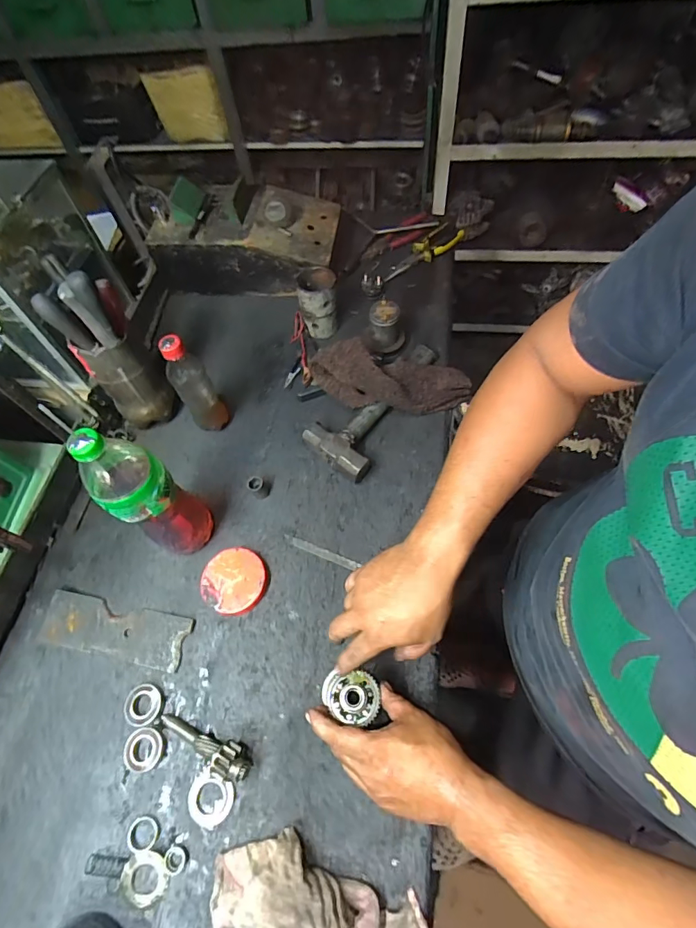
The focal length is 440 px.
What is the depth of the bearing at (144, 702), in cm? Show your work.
Edge pixels: (144, 683), (144, 726)
True size parallel to the image plane ~ 5.4 cm
Size in the image = 726 - 683 = 43 px
Distance from the camera = focal length * true size / size in the image = 440 * 5.4 / 43 = 55.3 cm
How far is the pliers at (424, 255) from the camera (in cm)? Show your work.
Edge pixels: (383, 278), (465, 232)
True size parallel to the image plane ~ 19.2 cm
Size in the image = sqrt((465 - 383)**2 + (278 - 232)**2) = 94 px
Distance from the camera = focal length * true size / size in the image = 440 * 19.2 / 94 = 89.9 cm
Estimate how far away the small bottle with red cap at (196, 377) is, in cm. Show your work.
Edge pixels: (162, 336), (222, 430)
True size parallel to the image plane ~ 17.0 cm
Size in the image = sqrt((222 - 162)**2 + (430 - 336)**2) = 112 px
Distance from the camera = focal length * true size / size in the image = 440 * 17.0 / 112 = 66.8 cm
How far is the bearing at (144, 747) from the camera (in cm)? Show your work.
Edge pixels: (144, 726), (144, 773)
True size parallel to the image plane ~ 5.6 cm
Size in the image = 773 - 726 = 47 px
Distance from the camera = focal length * true size / size in the image = 440 * 5.6 / 47 = 52.4 cm
